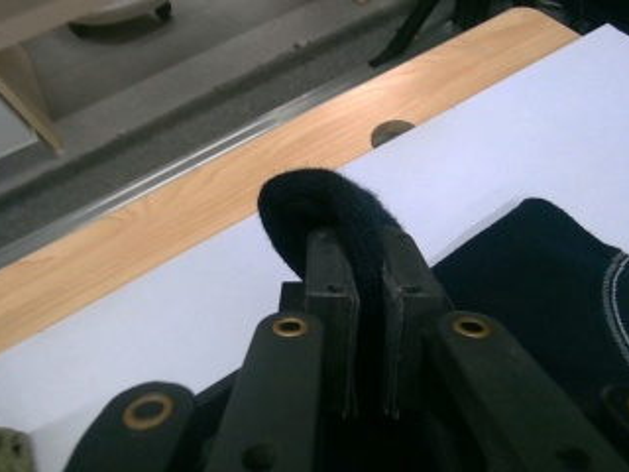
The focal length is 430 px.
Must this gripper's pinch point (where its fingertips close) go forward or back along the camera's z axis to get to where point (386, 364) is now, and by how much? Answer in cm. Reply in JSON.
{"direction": "back", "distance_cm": 3.2}

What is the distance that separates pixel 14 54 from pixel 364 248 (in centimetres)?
176.1

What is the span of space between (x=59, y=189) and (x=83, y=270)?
1.046m

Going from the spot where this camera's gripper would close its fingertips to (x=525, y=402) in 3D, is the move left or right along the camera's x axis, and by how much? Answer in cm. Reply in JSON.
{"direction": "right", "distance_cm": 1.8}

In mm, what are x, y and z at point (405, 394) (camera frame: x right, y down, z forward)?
(17, 29, 78)

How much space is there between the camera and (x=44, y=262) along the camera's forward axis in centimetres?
38.7

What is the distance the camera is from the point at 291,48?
1448 mm

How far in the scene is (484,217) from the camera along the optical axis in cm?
33.5

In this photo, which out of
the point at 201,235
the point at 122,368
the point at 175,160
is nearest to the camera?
the point at 122,368

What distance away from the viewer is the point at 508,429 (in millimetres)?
50

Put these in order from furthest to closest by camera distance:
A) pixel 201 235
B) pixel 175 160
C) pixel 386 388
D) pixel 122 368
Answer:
pixel 175 160 > pixel 201 235 > pixel 122 368 > pixel 386 388

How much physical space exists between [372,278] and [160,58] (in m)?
1.658

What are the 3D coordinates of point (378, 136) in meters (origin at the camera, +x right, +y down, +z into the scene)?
(0.062, -0.097, 0.418)

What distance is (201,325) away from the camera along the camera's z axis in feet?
1.040

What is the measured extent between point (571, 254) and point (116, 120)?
140.1 cm

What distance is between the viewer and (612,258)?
290 mm

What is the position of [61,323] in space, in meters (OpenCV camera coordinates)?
(-0.197, 0.068, 0.330)

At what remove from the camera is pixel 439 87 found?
44.3 cm

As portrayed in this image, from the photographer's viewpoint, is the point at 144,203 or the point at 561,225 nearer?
the point at 561,225

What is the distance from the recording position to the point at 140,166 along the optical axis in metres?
1.265

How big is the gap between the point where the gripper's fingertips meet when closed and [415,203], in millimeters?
249

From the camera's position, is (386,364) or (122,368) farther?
(122,368)

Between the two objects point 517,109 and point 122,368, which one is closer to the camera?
point 122,368

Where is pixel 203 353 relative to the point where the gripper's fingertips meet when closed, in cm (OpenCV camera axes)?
(-8.9, 7.7, 19.2)

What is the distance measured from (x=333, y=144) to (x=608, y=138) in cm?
23.9

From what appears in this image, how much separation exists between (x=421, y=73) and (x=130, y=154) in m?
1.078

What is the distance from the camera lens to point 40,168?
51.19 inches
